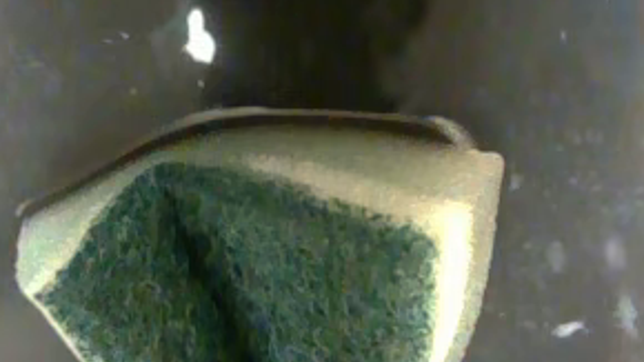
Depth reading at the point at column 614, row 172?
96 millimeters
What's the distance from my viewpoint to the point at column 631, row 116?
93 millimeters
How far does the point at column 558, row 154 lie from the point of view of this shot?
95 millimeters
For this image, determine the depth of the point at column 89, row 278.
79 millimeters
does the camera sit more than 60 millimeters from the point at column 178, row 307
yep
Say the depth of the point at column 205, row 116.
92 millimeters
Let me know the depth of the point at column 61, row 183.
94 millimeters
